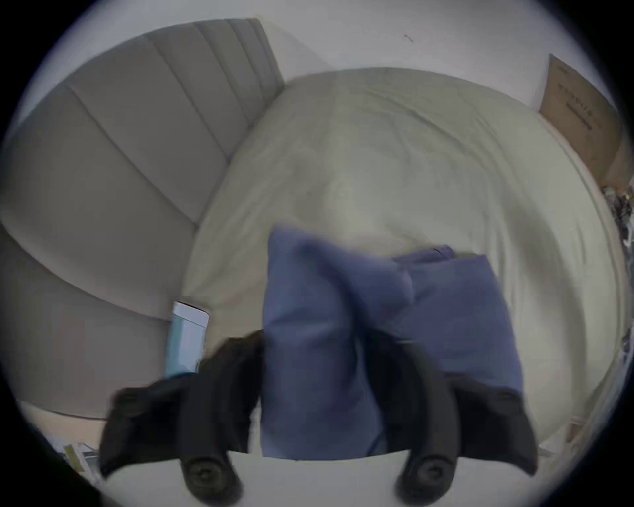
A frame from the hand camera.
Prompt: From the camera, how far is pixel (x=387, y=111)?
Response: 30.0 centimeters

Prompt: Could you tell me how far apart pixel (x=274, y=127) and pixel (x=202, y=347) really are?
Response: 44.3 centimeters

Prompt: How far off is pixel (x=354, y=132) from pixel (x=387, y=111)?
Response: 11.6 centimeters

